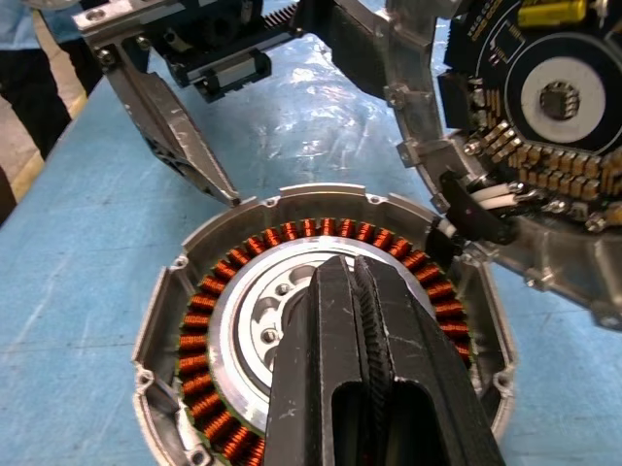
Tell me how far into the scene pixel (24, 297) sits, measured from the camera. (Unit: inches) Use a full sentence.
The distance from the camera to pixel (24, 297) is 5.8 inches.

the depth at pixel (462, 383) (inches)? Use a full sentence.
The distance between the lens and pixel (462, 383) is 2.4 inches.

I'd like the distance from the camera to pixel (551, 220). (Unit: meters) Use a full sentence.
Pixel (551, 220) sits 0.085 meters from the camera.

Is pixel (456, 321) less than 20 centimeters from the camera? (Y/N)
Y

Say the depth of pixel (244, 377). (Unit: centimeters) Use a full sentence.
Pixel (244, 377) sits 9.9 centimeters from the camera.

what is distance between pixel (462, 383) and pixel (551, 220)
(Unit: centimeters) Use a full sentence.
A string stretched from pixel (462, 383) to pixel (551, 220) would measure 4.8 centimeters.

